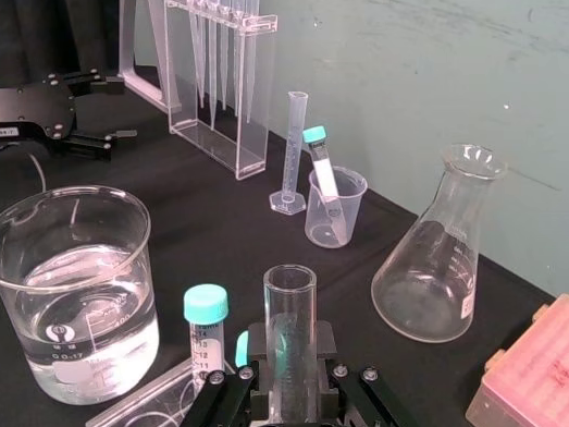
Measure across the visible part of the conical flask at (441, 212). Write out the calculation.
Physical size ≈ 15.8 cm
Endpoints: (413, 339), (457, 143)
Size in the image = √((457 - 413)² + (339 - 143)²) = 201 px
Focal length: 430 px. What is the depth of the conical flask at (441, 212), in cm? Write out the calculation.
Depth = focal length · physical size / size in the image = 430 · 15.8 / 201 = 33.8 cm
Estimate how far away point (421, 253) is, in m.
0.32
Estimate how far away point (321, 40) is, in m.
0.85
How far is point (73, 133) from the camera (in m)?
0.38
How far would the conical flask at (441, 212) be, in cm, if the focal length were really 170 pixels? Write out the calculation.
Depth = focal length · physical size / size in the image = 170 · 15.8 / 201 = 13.4 cm
